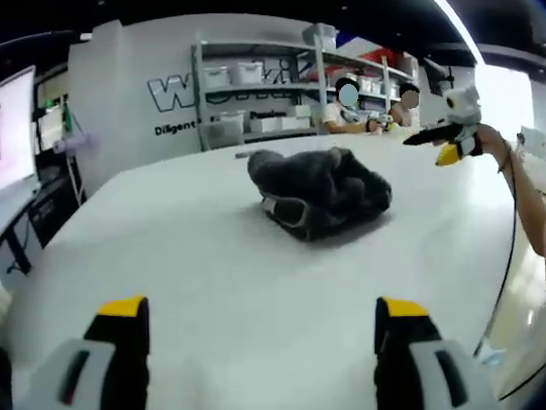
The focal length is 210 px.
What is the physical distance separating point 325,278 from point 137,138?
268.0 cm

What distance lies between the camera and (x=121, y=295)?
0.575ft

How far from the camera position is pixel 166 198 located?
0.446 m

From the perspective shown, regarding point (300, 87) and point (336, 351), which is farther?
point (300, 87)

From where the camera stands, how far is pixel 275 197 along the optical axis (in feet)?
0.955

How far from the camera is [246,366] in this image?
0.118 m

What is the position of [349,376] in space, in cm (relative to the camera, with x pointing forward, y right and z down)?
(10.1, 5.3, 11.7)

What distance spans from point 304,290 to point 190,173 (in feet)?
1.881

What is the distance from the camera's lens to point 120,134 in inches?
76.20

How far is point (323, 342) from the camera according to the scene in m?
0.132

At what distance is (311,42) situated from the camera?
2317 mm

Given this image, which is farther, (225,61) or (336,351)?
(225,61)

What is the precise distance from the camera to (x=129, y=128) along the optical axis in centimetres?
198.5

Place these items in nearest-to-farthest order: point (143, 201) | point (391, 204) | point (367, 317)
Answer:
1. point (367, 317)
2. point (391, 204)
3. point (143, 201)

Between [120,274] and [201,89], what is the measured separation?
2.028 m

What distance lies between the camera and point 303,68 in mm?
2754

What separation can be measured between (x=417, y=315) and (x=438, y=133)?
41.2cm

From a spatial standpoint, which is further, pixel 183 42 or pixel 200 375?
pixel 183 42

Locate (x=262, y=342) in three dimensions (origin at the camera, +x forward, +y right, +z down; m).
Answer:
(0.137, -0.007, 0.106)

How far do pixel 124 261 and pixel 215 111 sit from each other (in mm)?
2623

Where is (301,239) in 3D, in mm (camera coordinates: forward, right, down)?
(265, 36, 44)

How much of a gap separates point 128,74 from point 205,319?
2833 millimetres

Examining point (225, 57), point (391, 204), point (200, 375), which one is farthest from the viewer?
point (225, 57)
